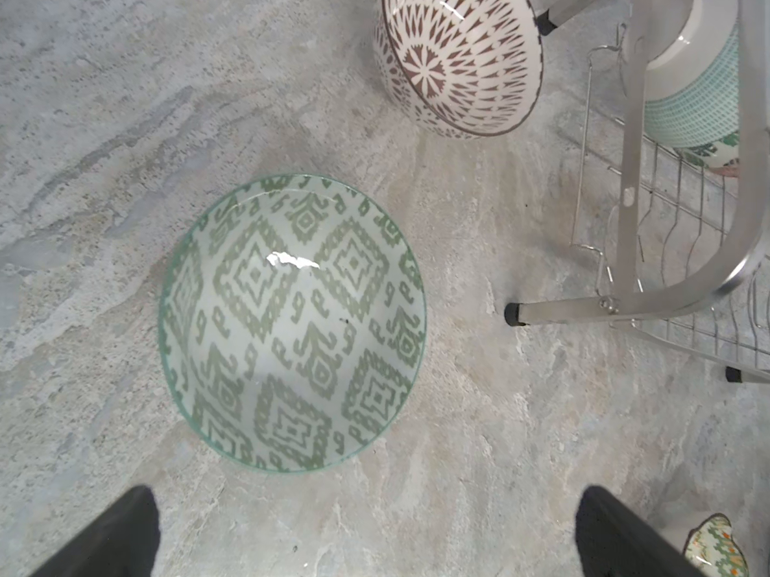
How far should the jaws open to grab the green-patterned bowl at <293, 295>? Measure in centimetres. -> 12.0cm
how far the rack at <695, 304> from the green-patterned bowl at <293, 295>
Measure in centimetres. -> 19.8cm
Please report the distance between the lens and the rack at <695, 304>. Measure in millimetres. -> 207mm
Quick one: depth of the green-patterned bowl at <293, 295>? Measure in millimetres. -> 235mm
